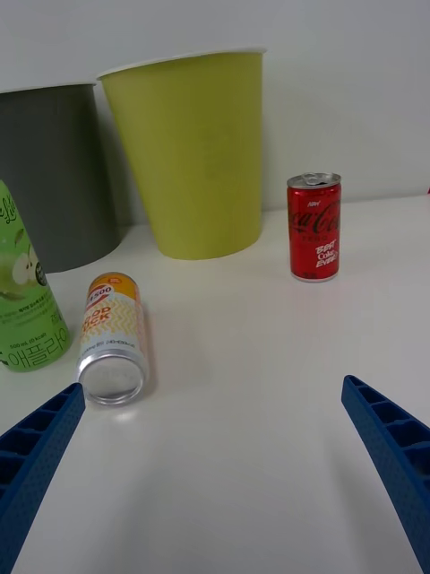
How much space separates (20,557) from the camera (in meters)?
0.183

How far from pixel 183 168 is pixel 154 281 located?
0.139 metres

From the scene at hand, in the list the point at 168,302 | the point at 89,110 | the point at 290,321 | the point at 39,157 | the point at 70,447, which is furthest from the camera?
the point at 89,110

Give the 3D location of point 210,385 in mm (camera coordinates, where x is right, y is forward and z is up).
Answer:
(-2, 270, -75)

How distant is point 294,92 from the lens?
0.518 meters

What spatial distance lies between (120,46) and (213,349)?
0.472 m

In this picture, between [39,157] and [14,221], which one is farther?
[39,157]

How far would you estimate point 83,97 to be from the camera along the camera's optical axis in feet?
1.448

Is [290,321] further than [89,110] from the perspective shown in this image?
No

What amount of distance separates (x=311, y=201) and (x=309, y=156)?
0.884ft

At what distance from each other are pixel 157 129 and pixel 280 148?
9.79 inches

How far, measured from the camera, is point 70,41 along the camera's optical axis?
1.662 ft

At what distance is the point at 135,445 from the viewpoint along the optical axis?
0.232 meters

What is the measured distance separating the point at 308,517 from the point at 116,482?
0.370 feet

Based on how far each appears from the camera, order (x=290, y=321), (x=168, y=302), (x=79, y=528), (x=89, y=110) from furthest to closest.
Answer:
(x=89, y=110)
(x=168, y=302)
(x=290, y=321)
(x=79, y=528)

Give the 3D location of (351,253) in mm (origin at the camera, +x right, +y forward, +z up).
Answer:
(167, 426, 42)

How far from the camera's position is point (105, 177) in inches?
20.56

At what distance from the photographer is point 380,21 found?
468mm

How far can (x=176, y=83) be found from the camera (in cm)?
35.2

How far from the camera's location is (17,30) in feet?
1.647

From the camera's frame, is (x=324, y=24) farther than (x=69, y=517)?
Yes

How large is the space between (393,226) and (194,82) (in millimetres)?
316

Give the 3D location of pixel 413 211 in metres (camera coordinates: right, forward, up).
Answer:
(0.293, 0.511, 0.112)
